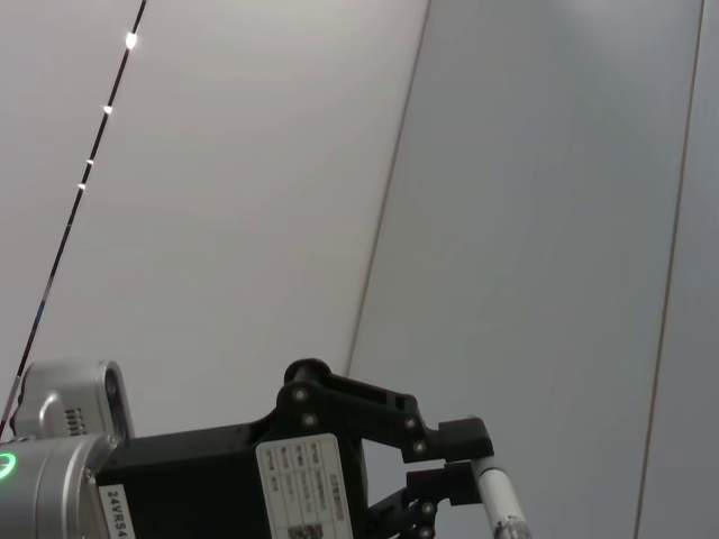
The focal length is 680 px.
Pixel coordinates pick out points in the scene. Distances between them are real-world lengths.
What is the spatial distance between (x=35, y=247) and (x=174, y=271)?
0.458 feet

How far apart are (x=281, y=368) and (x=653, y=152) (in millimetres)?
463

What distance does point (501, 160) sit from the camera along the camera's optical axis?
74.0 centimetres

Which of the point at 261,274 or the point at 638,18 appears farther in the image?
the point at 261,274

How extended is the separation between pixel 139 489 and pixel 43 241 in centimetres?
56.9

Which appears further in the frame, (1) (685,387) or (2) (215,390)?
(2) (215,390)

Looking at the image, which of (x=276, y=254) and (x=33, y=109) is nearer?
(x=33, y=109)

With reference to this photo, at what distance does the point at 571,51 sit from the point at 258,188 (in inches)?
14.91

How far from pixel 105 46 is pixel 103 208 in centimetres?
17.9

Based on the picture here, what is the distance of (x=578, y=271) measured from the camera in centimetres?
61.1

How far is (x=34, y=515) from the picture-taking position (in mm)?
199

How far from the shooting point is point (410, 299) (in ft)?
2.591

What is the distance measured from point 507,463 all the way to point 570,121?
1.101 ft

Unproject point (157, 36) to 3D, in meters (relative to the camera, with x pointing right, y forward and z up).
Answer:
(-0.238, 0.783, 0.268)

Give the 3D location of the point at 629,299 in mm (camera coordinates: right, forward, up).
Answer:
(215, 561, -23)

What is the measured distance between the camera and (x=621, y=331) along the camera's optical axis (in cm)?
55.7

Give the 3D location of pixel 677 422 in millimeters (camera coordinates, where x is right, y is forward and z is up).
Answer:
(225, 497, -110)

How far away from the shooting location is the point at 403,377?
0.754 m

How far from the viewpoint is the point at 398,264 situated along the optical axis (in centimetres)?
82.9

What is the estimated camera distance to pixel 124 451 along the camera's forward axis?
0.213m

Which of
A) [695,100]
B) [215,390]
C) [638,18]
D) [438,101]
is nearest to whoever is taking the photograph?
[695,100]

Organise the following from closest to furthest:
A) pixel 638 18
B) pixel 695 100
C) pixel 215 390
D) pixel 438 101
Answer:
pixel 695 100 → pixel 638 18 → pixel 215 390 → pixel 438 101

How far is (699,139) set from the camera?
559 millimetres
